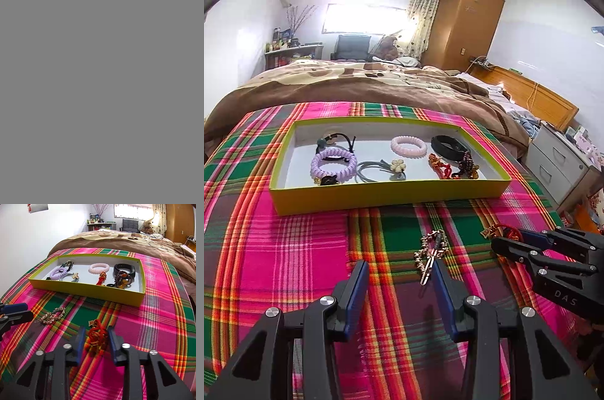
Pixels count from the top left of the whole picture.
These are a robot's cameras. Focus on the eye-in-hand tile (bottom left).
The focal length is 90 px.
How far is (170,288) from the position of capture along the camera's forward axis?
0.603 feet

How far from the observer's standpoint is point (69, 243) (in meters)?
0.72

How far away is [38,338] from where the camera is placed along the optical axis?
0.12 meters

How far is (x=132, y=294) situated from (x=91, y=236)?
0.94m

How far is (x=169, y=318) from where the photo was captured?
0.427 ft

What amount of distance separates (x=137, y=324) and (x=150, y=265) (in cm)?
23.9

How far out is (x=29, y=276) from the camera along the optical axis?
0.28 metres

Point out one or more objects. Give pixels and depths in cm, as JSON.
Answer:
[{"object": "plaid cloth", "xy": [156, 324], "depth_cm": 12.7}, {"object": "red knotted charm", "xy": [96, 336], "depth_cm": 11.7}]

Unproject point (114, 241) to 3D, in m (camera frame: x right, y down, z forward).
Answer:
(0.148, -0.539, 0.692)

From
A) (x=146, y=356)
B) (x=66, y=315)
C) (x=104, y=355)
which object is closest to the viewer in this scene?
(x=146, y=356)

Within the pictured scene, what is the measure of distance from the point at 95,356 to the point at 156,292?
173mm

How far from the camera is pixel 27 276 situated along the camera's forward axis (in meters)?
0.28

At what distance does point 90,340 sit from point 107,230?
5.788 ft

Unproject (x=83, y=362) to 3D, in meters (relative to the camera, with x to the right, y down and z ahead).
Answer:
(-0.019, 0.077, 0.100)

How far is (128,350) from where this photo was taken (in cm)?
6.9

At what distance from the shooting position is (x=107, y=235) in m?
0.85

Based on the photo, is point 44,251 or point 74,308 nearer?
point 74,308

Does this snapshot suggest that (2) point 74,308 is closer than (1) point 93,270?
Yes
